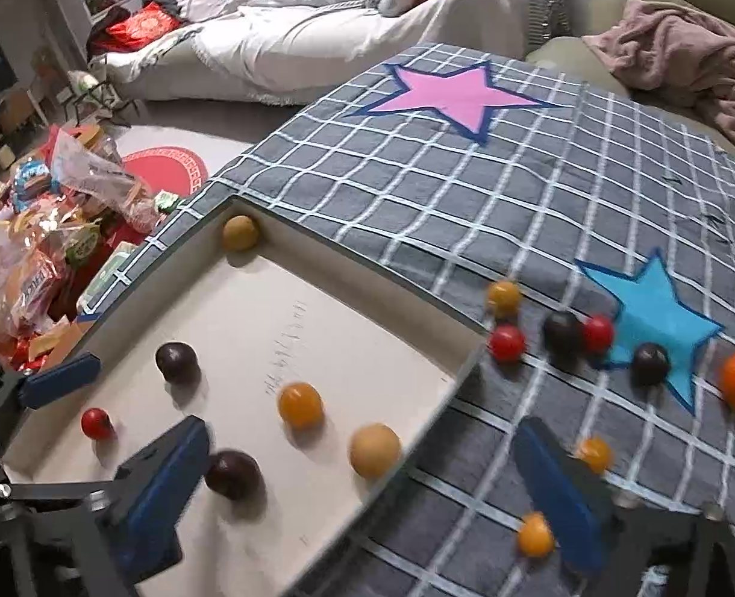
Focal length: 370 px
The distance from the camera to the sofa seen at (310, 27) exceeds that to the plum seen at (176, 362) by 76.5 cm.
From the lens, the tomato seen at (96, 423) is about 17.8 cm away.
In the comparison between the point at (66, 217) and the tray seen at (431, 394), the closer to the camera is the tray seen at (431, 394).
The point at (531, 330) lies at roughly 20.4 cm from the camera.
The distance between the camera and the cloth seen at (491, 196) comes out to 27.2 cm.
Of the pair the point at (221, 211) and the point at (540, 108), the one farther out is the point at (540, 108).
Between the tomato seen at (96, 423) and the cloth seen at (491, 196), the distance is 32.4 cm.
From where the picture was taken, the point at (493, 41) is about 66.9 cm away.
